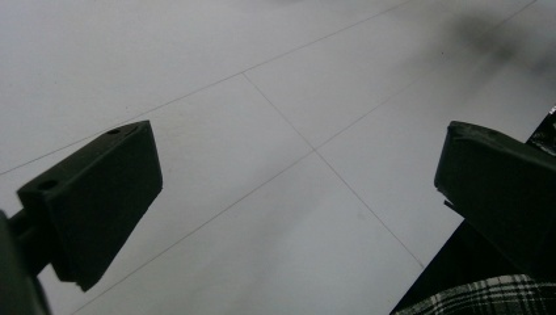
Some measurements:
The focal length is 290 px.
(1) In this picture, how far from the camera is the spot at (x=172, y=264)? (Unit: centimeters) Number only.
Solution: 15.8
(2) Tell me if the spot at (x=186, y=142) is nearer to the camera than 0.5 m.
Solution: yep
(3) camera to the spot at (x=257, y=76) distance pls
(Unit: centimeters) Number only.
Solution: 24.4
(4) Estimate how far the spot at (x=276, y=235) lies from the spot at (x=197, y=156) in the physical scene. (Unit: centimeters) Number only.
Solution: 7.5
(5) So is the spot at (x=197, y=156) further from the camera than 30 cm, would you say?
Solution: nope
